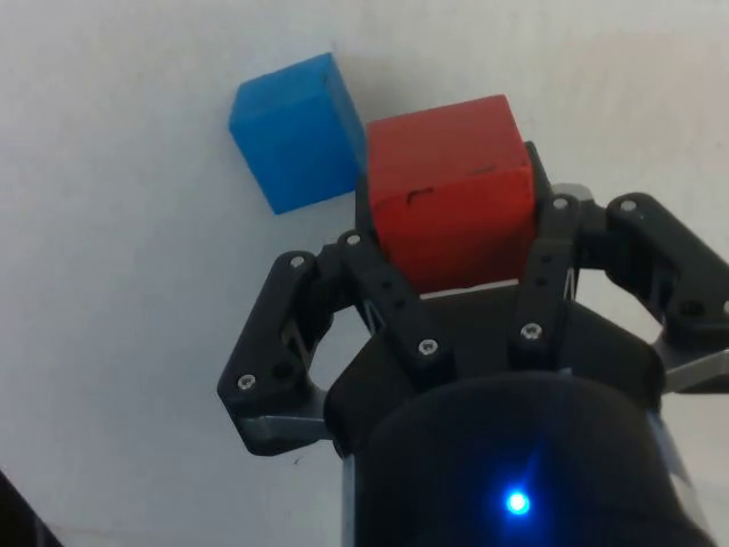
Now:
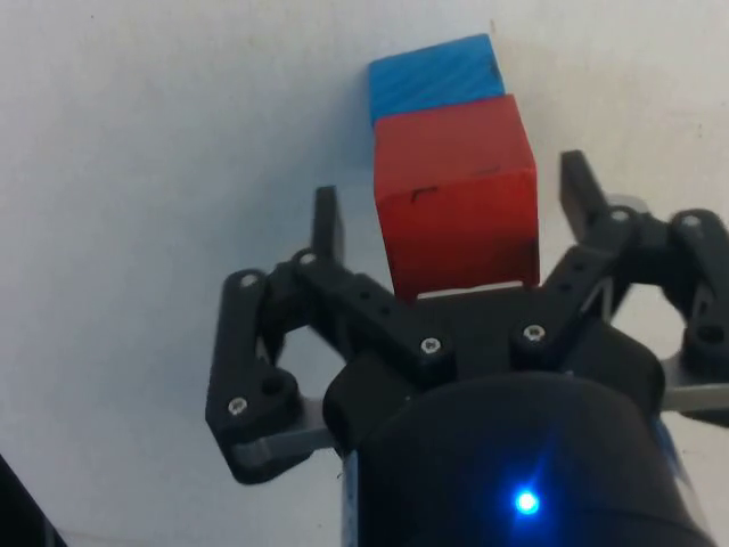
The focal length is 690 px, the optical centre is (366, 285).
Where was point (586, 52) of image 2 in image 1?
[417, 60]
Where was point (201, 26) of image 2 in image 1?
[99, 69]
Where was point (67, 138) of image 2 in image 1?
[7, 172]
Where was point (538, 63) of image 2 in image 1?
[380, 72]
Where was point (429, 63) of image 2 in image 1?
[283, 80]
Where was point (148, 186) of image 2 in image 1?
[79, 206]
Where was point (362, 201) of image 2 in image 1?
[261, 203]
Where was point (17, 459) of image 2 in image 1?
[9, 467]
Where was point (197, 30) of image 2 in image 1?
[96, 72]
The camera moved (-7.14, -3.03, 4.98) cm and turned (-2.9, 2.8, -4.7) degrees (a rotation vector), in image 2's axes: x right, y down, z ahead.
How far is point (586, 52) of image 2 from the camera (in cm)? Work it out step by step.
In image 1: (417, 60)
Lens distortion: small
Without the rotation = (417, 60) rotated by (2.9, -2.8, 4.7) degrees = (404, 25)
Disparity in x = 404 − 586 = -182 px
Pixels from centre = 404 − 366 = 38 px
Depth = (focal length × move right − pixels from centre × move ahead) / disparity = (690 × (-7.14) − 38 × 4.98) / (-182) = (-4926.6 − 189.24) / (-182) = -5115.84 / (-182) = 28.1 cm
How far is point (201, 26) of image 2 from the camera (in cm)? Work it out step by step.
In image 1: (99, 69)
Lens distortion: small
Without the rotation = (99, 69) rotated by (2.9, -2.8, 4.7) degrees = (75, 2)
Disparity in x = 75 − 201 = -126 px
Pixels from centre = 75 − 366 = -291 px
Depth = (focal length × move right − pixels from centre × move ahead) / disparity = (690 × (-7.14) − (-291) × 4.98) / (-126) = (-4926.6 − (-1449.18)) / (-126) = -3477.42 / (-126) = 27.6 cm
